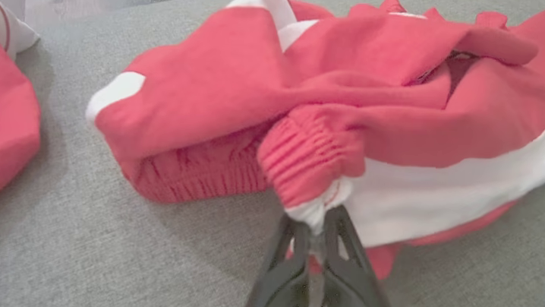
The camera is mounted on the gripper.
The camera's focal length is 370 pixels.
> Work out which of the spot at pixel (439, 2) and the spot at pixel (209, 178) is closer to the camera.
It's the spot at pixel (209, 178).
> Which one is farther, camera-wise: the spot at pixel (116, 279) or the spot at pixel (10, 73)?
The spot at pixel (10, 73) is the farther one.
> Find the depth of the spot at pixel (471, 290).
It's 5.6 inches away.
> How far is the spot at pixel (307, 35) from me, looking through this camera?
About 5.9 inches.
